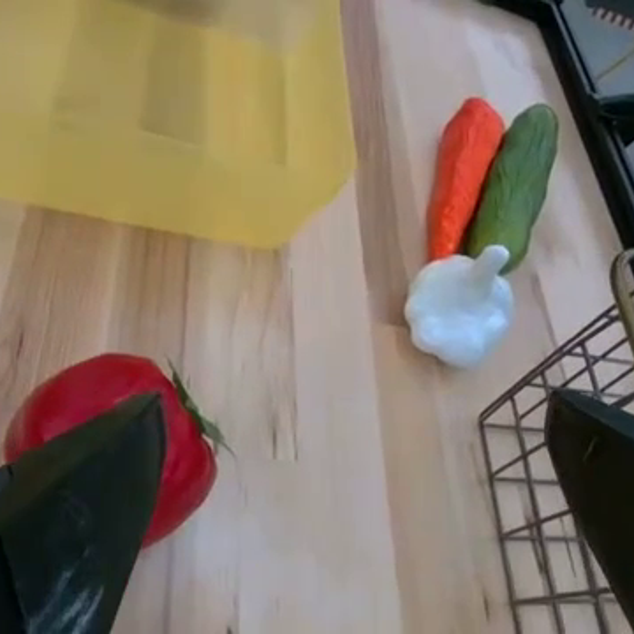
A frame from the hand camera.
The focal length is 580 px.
* **the carrot/the red tomato closer to camera:** red tomato
* **the carrot grip opening (inches):** 1.3
